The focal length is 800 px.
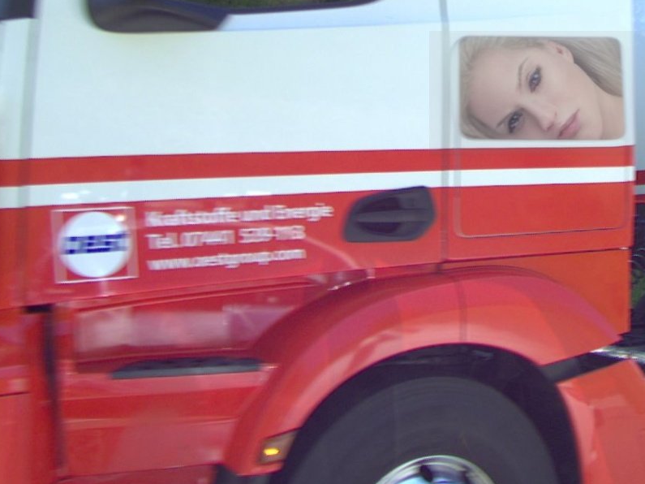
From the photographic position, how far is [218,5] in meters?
2.31

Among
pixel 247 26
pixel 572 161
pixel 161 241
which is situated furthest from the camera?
pixel 572 161

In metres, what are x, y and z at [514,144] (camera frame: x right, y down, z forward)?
(0.63, -0.31, 2.56)

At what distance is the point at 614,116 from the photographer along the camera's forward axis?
8.86 ft

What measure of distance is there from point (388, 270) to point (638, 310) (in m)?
0.91

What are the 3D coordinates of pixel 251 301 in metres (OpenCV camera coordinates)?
(-0.20, 0.16, 2.34)

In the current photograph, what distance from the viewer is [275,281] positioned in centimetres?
232

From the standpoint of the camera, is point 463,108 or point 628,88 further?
point 628,88

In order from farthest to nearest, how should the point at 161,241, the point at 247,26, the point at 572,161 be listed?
the point at 572,161, the point at 161,241, the point at 247,26

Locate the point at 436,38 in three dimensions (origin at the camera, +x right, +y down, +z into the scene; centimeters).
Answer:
(36, -61, 246)

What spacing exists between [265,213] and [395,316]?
24.4 inches

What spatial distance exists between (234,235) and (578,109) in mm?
1234

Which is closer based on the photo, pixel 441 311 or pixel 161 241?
pixel 161 241

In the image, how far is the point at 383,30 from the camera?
2.33 m

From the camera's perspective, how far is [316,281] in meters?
2.35

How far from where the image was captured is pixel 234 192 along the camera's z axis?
89.4 inches

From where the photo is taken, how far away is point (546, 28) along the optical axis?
2.61m

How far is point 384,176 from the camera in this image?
240 cm

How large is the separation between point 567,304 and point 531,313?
0.14 metres

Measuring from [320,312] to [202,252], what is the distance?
461 mm

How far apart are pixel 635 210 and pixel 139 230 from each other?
5.72 feet

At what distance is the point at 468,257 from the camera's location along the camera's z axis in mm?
2512

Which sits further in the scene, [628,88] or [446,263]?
[628,88]
